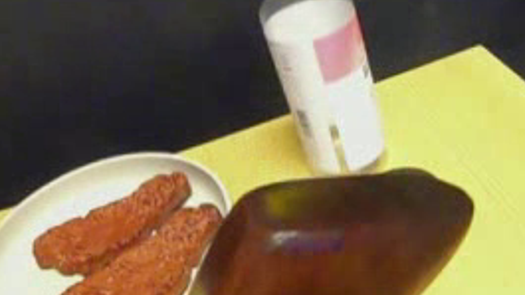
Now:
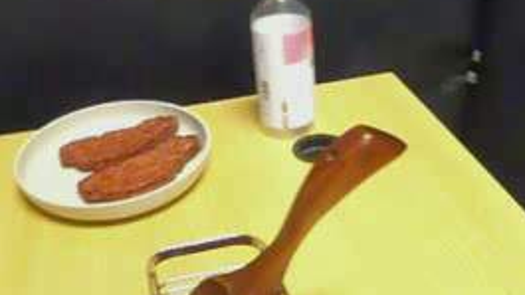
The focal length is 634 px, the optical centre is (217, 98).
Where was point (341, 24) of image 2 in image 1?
out of view
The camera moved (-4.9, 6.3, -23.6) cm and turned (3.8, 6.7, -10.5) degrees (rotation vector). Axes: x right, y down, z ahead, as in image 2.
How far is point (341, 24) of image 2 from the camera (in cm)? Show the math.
Match in image 1: out of view, so can't triangulate
Estimated depth ≈ 96.3 cm
